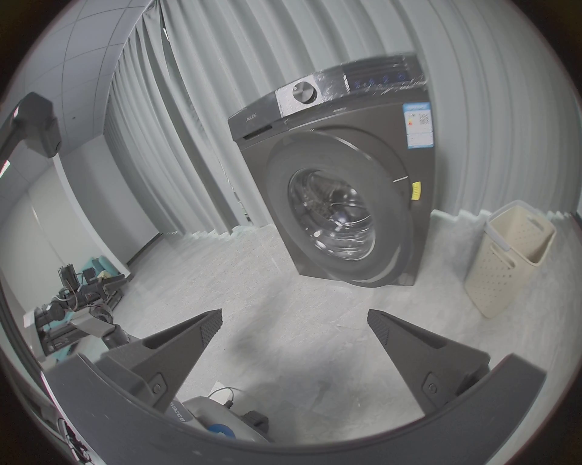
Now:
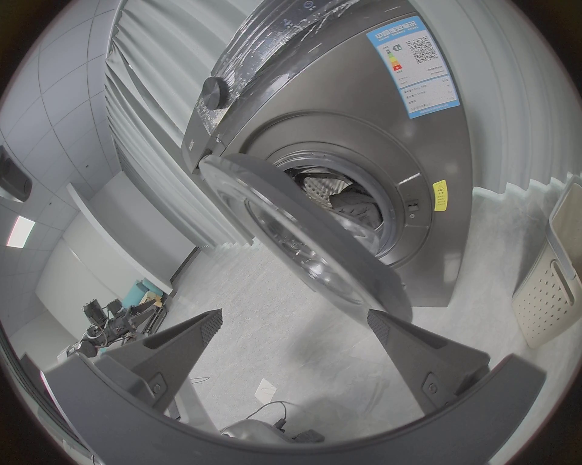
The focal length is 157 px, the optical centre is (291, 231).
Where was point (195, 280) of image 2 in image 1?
[158, 266]
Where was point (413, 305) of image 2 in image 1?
[387, 284]
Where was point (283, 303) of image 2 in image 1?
[267, 286]
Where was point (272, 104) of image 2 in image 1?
[341, 117]
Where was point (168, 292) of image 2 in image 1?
[126, 275]
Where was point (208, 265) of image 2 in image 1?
[175, 252]
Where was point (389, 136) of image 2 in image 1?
[395, 153]
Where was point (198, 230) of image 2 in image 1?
[171, 214]
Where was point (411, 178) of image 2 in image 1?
[402, 179]
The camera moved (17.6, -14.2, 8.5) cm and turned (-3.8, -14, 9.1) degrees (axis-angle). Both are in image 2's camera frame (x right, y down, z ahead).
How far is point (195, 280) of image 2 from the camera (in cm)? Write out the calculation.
Match in image 1: (158, 266)
Lens distortion: too large to triangulate
Depth ≈ 211.9 cm
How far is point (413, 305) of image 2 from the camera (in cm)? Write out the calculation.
Match in image 1: (387, 284)
Lens distortion: too large to triangulate
Depth ≈ 43.4 cm
